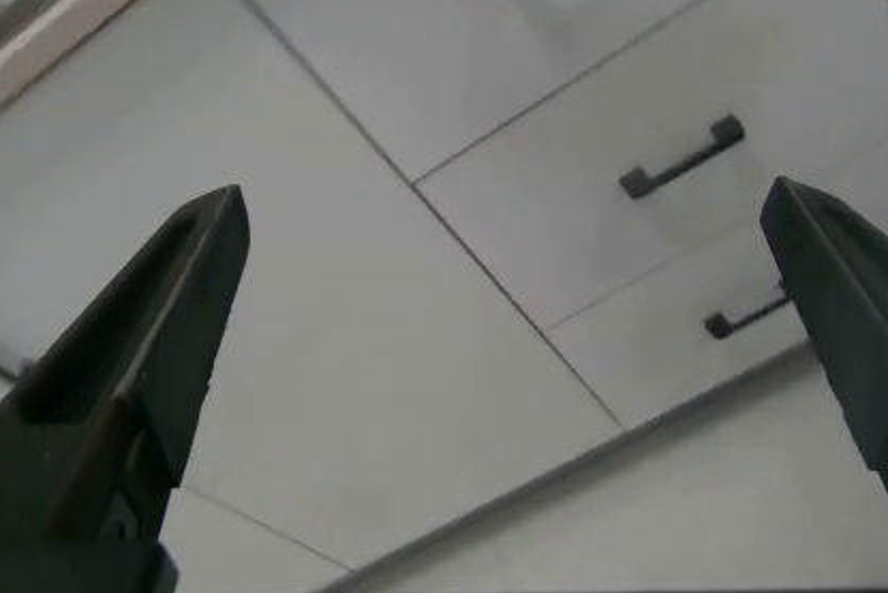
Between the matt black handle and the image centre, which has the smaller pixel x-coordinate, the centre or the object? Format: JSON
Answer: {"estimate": "the centre"}
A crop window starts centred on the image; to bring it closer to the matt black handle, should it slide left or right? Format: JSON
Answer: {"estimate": "right"}
